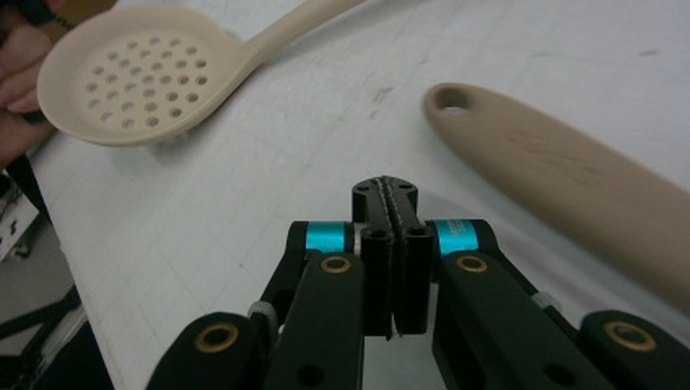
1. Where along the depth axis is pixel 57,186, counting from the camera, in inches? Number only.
10.5
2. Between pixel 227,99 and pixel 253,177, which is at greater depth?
pixel 227,99
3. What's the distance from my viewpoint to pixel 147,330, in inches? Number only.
6.0
